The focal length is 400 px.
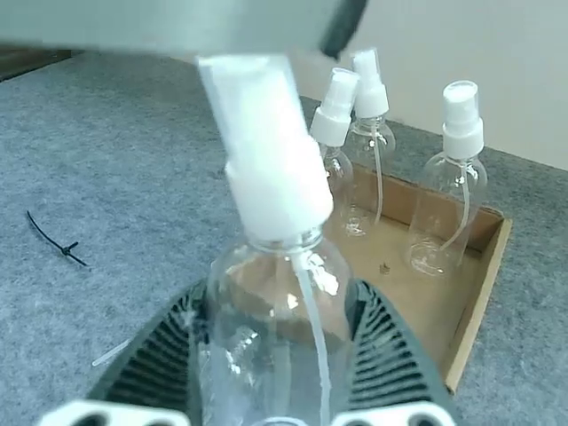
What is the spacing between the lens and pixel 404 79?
45.7 cm

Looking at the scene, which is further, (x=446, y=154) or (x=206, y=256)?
(x=206, y=256)

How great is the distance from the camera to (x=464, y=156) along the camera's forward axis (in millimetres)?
237

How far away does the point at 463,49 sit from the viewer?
407 mm

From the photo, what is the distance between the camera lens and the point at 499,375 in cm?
24.7

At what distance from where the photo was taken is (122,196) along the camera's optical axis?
14.90 inches

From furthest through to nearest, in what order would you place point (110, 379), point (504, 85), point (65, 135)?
point (65, 135), point (504, 85), point (110, 379)

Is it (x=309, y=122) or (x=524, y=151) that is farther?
(x=309, y=122)

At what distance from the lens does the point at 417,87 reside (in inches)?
17.87

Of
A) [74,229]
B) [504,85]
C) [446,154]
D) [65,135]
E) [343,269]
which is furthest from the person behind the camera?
[65,135]

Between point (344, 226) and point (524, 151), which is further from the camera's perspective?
point (524, 151)

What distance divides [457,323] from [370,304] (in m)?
0.198

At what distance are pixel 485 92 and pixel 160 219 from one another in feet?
1.147

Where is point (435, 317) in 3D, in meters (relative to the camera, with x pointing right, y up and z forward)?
(0.098, -0.072, 0.277)

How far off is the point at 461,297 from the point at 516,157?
22.0 centimetres

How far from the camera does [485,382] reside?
0.798 ft

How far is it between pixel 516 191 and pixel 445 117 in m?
0.205

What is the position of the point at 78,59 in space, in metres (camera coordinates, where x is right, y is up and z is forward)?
(-0.342, 0.244, 0.638)

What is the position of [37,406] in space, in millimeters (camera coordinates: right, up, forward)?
(-150, -112, 232)

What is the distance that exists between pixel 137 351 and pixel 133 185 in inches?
13.17

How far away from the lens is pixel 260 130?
0.265 feet

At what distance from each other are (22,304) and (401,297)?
0.271m

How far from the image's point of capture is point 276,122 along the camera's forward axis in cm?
8.1
